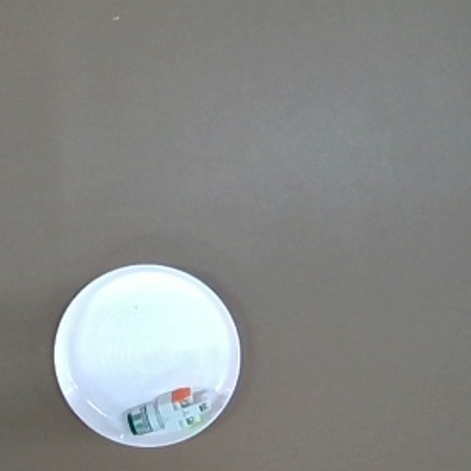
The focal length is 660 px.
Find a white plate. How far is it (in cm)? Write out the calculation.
Pixel: (147, 330)
Endpoints: (55, 356), (238, 356)
Size in the image = 238 - 55 = 183 px
True size ≈ 18.3 cm
Distance from the camera = focal length · true size / size in the image = 660 · 18.3 / 183 = 66.0 cm
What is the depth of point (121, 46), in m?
0.63
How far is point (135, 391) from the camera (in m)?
0.67
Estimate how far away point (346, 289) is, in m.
0.66
